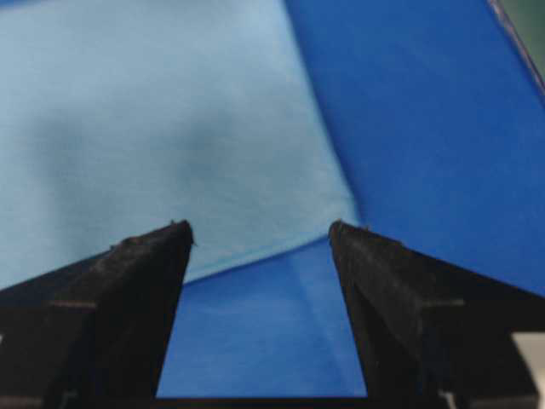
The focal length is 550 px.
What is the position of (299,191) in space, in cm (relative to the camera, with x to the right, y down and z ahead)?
(1.5, -1.0, 27.1)

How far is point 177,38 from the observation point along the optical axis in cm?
28.8

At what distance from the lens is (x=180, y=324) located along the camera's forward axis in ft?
0.838

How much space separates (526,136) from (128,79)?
20.9cm

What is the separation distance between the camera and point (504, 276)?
270mm

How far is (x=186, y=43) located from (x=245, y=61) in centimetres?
3.3

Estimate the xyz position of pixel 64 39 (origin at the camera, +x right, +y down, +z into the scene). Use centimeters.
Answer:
(-10.7, -9.0, 28.8)

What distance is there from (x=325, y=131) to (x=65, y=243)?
0.139 m

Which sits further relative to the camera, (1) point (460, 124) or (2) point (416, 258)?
(1) point (460, 124)

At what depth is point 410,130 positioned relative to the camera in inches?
11.36

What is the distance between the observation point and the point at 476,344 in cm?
7.9

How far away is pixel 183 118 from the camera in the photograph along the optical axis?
27.7 cm

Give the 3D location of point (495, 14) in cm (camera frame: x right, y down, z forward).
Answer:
(12.7, -11.1, 30.9)

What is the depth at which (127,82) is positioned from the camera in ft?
0.923

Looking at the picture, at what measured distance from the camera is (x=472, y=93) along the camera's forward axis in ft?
0.970

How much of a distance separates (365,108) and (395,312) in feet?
0.666

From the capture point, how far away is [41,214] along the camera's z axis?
0.264m

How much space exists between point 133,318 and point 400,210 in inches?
7.76

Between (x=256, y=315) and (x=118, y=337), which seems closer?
(x=118, y=337)

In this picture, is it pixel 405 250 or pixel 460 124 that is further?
pixel 460 124

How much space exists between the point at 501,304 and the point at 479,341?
13 millimetres
